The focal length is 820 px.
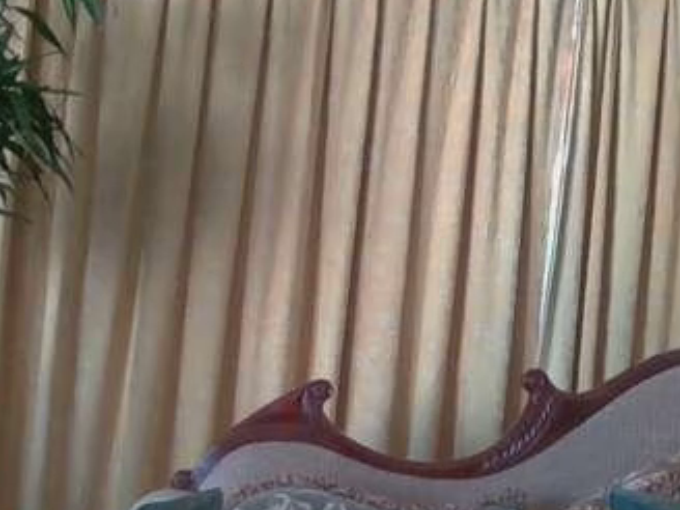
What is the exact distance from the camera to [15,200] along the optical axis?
2.60m

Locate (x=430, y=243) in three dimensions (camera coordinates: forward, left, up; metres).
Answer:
(2.632, -0.292, 0.034)

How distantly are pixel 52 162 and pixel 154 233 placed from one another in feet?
1.87

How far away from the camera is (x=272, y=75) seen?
2.68 metres

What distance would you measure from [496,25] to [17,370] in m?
1.88

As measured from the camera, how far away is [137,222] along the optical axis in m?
2.62

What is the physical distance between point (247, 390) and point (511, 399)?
0.84 metres

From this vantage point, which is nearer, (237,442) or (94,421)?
(237,442)

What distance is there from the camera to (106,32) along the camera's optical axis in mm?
2662

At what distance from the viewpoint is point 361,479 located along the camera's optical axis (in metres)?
1.97

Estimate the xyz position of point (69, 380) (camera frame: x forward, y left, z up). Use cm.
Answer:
(256.4, 84.3, -39.5)

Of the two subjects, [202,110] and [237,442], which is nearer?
[237,442]

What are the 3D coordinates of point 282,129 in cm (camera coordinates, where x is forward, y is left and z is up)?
(266.4, 18.0, 39.8)

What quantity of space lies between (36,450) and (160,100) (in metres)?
1.16

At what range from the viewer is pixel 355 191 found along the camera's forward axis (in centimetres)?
264.8

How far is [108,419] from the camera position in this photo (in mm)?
2591

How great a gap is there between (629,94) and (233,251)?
4.634 ft

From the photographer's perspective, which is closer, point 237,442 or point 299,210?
point 237,442

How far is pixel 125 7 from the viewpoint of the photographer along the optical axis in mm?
2671

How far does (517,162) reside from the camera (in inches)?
104.43

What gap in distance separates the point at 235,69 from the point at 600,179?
1.24m
